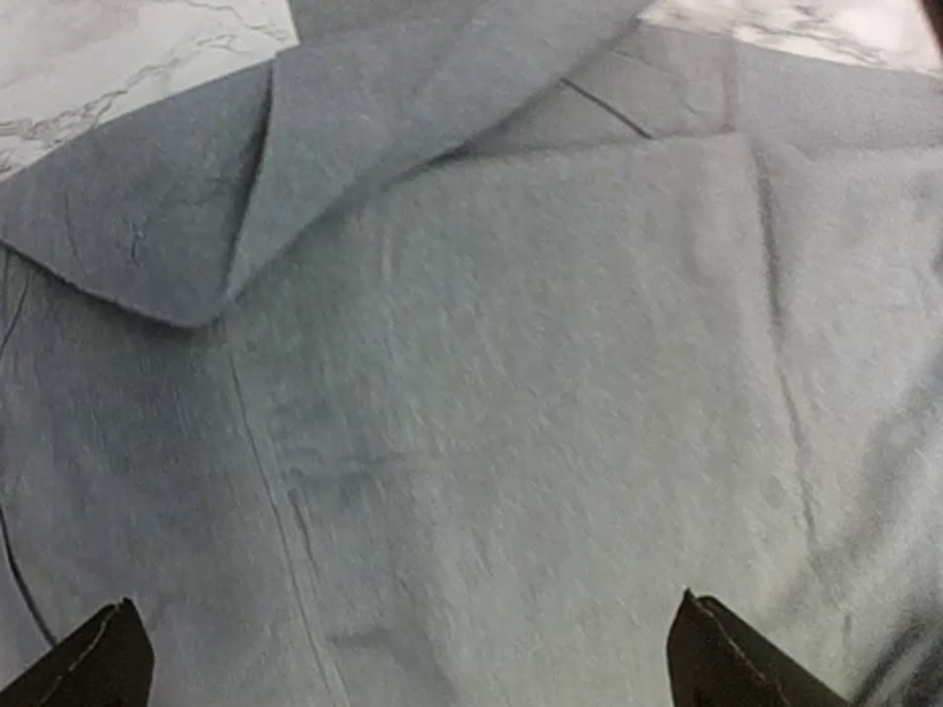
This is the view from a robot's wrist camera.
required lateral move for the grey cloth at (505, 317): right
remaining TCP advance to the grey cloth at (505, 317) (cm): 14.8
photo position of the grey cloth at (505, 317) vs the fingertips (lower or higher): higher
